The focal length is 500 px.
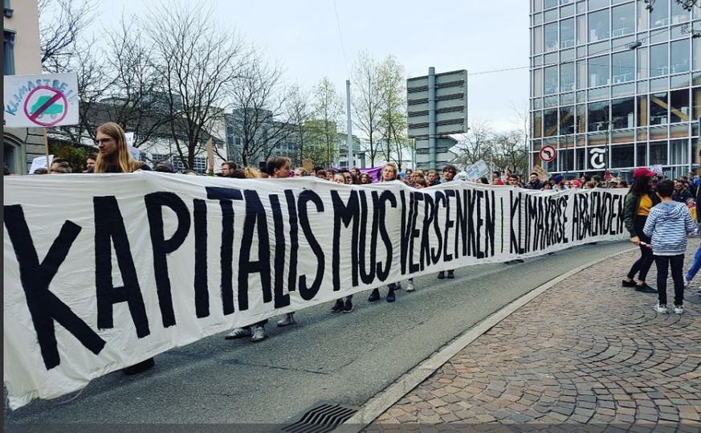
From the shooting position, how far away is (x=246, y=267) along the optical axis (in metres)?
4.99

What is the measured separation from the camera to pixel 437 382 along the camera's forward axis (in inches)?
156

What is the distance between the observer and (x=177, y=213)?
439cm

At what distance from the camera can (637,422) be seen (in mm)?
3266

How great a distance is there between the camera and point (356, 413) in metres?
3.46

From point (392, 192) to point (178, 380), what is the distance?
411cm

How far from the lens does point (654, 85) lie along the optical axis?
33.8 m

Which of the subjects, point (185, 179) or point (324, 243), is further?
point (324, 243)

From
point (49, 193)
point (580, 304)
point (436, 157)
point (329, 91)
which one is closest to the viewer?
point (49, 193)

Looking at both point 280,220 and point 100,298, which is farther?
point 280,220

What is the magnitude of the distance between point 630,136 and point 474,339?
36250 millimetres

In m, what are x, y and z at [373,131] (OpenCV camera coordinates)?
(1.57, -5.74, 34.00)

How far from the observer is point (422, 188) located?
8297 mm

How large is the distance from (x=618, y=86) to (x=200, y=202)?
38.1 metres

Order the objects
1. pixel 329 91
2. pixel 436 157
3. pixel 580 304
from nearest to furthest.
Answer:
pixel 580 304, pixel 436 157, pixel 329 91

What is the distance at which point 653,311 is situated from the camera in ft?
20.0

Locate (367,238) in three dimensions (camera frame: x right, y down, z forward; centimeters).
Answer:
(23, 29, 676)

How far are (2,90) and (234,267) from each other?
373 cm

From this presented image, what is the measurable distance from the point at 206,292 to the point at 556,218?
9517 mm

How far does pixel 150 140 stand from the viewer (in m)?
27.1

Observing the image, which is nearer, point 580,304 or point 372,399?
point 372,399

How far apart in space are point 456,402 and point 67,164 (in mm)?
6651

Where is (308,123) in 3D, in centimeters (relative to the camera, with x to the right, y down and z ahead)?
(-288, -641, 3475)
